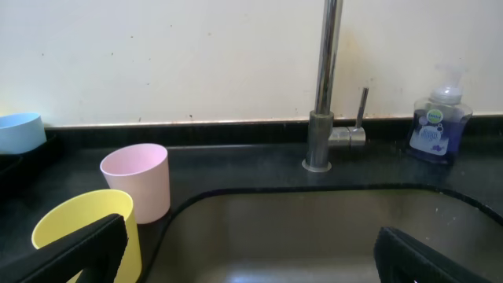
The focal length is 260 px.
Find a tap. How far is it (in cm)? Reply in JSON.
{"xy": [327, 137], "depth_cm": 35.6}
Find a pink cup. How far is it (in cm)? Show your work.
Position in the image: (128, 165)
Edge pixels: (127, 146), (161, 215)
Span in pixels = sqrt((161 - 127)^2 + (215 - 146)^2) = 77 px
Actual span: about 9.9 cm
Distance from the camera = focal length * actual span / span in pixels = 260 * 9.9 / 77 = 33.4 cm
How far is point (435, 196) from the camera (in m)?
0.337
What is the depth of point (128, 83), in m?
0.410
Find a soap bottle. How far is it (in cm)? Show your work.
Position in the image: (442, 114)
Edge pixels: (424, 159), (458, 69)
Span in pixels = sqrt((458 - 424)^2 + (159 - 69)^2) = 96 px
Actual span: about 13.4 cm
Distance from the camera = focal length * actual span / span in pixels = 260 * 13.4 / 96 = 36.3 cm
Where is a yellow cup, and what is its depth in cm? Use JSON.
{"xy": [91, 205], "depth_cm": 24.7}
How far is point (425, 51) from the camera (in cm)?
39.7
